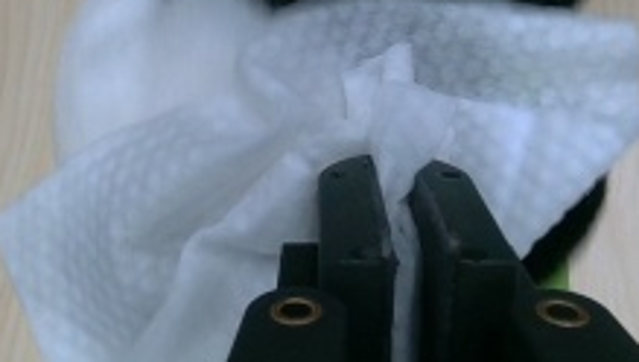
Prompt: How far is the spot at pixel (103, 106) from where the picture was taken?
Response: 12.0 cm.

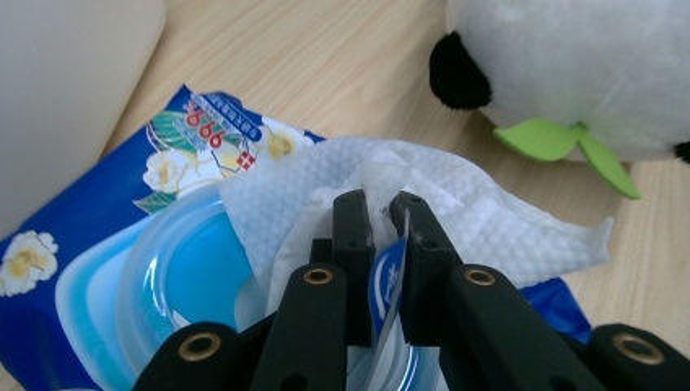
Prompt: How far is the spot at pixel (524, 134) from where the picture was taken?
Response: 13.1 cm.

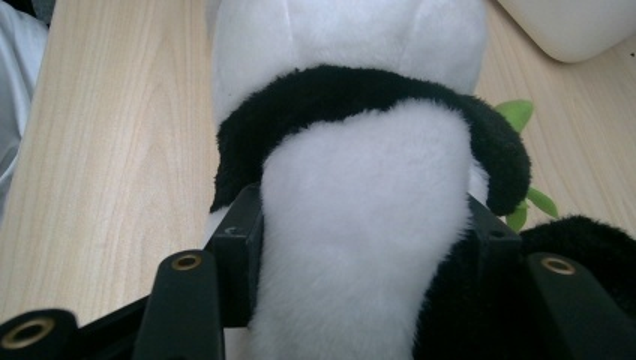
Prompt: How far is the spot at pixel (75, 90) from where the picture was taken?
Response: 19.7 cm.

